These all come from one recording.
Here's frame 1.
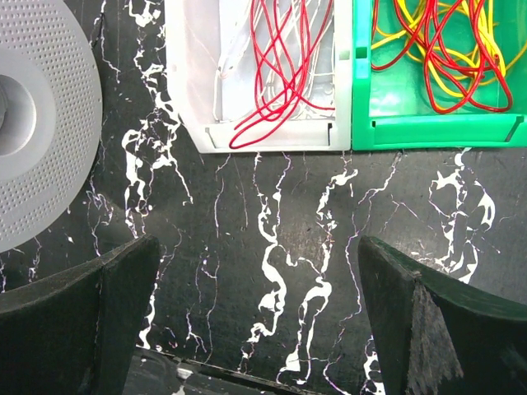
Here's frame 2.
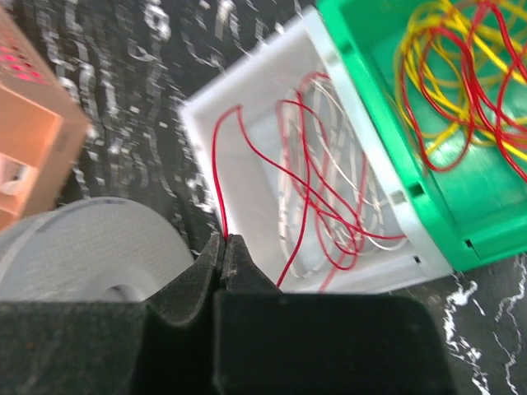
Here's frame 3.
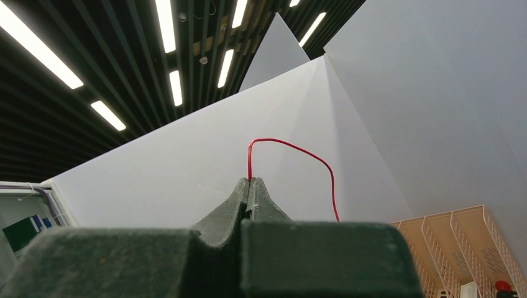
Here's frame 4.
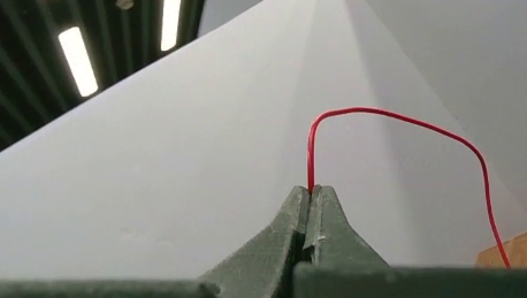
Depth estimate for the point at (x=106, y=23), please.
Approximately 137.2 inches.
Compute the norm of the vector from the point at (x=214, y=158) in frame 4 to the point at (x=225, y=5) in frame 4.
roughly 31.0 inches
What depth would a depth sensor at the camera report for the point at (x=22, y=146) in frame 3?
Close to 117.5 inches.
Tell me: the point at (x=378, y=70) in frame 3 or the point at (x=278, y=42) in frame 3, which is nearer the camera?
The point at (x=378, y=70) in frame 3, it seems.
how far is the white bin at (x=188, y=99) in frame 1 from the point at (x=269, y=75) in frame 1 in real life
2.8 inches or so.
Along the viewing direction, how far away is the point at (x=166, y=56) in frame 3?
The camera is 110.0 inches from the point at (x=166, y=56) in frame 3.
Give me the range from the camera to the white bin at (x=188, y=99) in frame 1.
Around 9.8 inches.
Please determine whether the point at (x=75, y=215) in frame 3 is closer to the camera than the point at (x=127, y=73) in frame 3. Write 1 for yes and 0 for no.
1
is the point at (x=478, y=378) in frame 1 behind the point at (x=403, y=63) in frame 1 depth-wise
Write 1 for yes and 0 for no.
0
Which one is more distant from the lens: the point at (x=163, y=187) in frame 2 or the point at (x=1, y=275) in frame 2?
My answer is the point at (x=163, y=187) in frame 2.
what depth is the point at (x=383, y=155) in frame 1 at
It's 11.3 inches away.
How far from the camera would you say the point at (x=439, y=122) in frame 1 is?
It's 9.2 inches away.
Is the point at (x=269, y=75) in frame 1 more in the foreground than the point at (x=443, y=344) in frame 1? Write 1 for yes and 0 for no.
0
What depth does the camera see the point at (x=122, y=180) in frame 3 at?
Estimated at 32.4 inches.
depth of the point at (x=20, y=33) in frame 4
Estimated at 118.0 inches.
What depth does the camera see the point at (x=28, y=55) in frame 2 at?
I'd say 18.4 inches.
